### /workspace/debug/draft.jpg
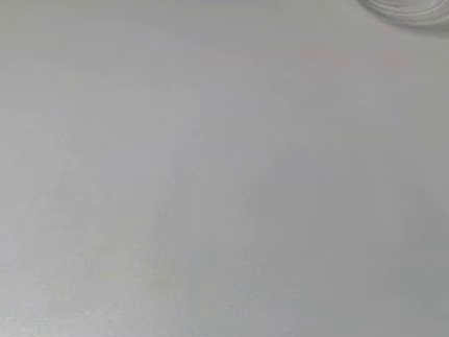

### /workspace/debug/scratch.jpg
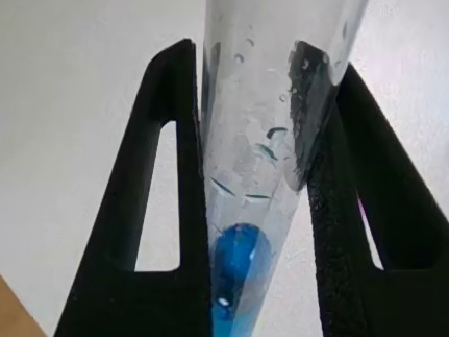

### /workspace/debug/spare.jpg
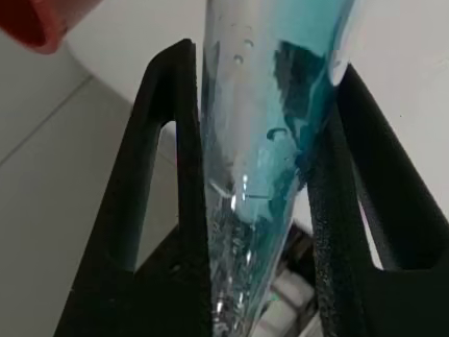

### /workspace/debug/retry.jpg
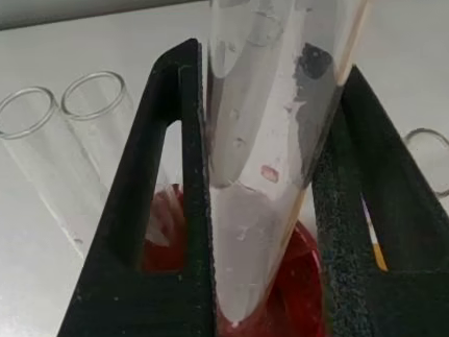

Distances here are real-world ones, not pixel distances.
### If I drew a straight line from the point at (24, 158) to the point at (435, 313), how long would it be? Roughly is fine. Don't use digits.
Thirty centimetres.

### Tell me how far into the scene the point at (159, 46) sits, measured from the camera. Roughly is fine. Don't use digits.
Thirty-eight centimetres.

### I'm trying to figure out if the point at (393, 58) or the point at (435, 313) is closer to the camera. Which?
The point at (435, 313).

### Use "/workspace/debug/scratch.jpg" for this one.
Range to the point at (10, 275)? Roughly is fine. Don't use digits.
Forty-six centimetres.

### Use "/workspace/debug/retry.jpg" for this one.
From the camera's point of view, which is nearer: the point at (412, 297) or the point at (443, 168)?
The point at (412, 297).

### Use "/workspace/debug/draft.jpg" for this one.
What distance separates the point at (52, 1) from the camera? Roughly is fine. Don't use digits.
Forty-four centimetres.

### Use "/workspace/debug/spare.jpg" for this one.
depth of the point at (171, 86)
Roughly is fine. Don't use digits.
Twelve centimetres.

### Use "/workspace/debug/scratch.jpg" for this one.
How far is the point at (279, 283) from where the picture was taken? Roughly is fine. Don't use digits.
Thirty-four centimetres.

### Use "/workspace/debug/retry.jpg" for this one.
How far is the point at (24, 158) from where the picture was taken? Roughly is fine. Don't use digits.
Thirty-five centimetres.

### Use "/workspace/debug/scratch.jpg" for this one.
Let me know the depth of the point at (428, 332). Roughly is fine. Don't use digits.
Eight centimetres.

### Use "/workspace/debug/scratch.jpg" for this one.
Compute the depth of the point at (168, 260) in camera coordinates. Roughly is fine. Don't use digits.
Thirty-seven centimetres.

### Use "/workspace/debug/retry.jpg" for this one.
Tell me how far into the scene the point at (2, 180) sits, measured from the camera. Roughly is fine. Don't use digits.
Thirty-five centimetres.

